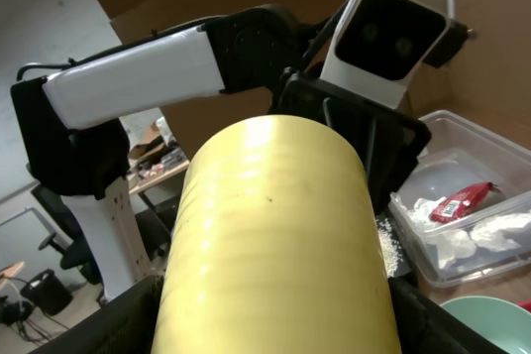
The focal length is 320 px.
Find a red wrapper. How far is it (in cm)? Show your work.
Position in the image: (460, 204)
Endpoints: (431, 218), (496, 186)
Size in the image = sqrt((496 - 431)**2 + (218 - 186)**2) = 72 px
True size ~ 11.4 cm
Depth = focal length * true size / size in the image = 320 * 11.4 / 72 = 50.7 cm
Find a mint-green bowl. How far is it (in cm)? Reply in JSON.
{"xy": [506, 324], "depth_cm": 33.2}
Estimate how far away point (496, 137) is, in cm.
47.5
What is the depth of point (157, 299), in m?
0.09
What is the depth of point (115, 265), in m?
0.41
